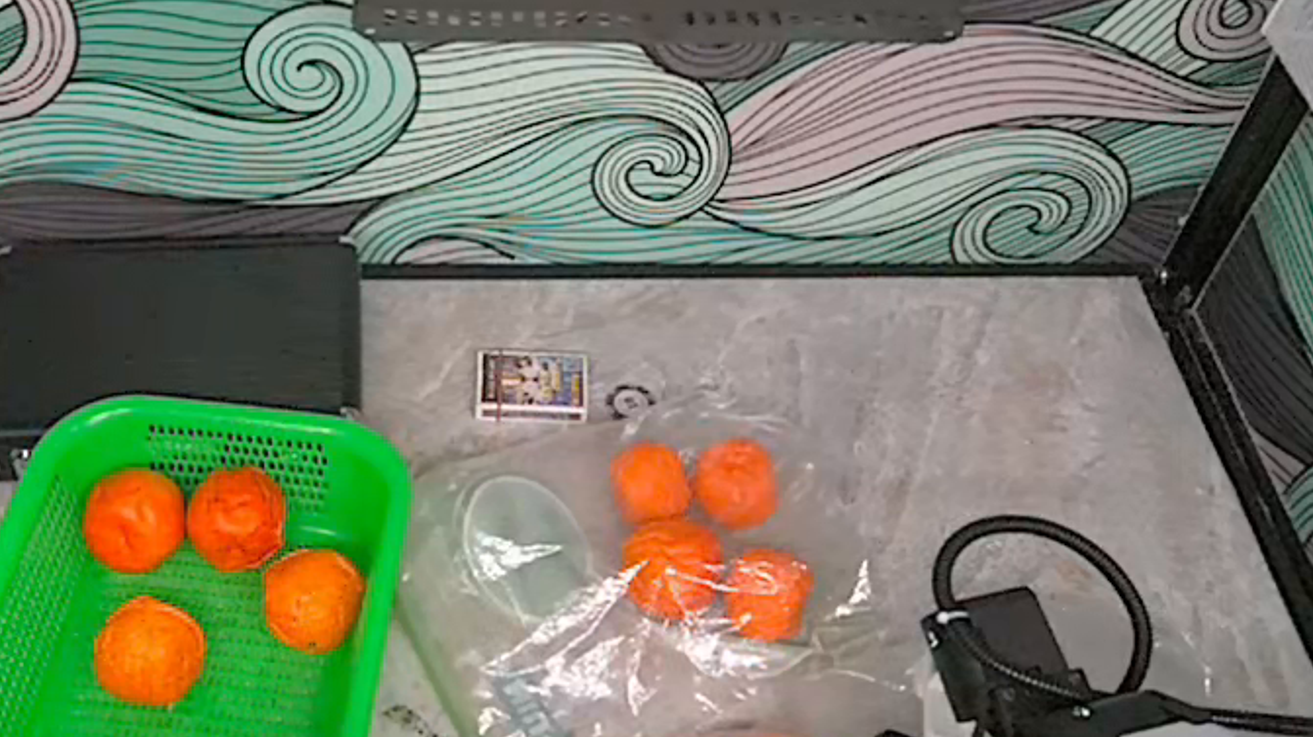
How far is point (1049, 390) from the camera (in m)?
1.155
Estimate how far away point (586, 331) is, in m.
1.204
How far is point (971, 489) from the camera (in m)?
1.092
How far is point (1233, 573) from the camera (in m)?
1.042
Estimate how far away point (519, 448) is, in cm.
107.7
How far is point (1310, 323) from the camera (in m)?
1.114
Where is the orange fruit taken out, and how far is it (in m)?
(134, 519), 0.987 m
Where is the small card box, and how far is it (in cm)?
(513, 386), 113.5 cm
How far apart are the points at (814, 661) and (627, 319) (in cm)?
35.0
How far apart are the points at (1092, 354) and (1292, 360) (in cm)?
14.6
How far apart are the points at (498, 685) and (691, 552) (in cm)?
16.1
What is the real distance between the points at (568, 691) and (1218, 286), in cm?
72.4
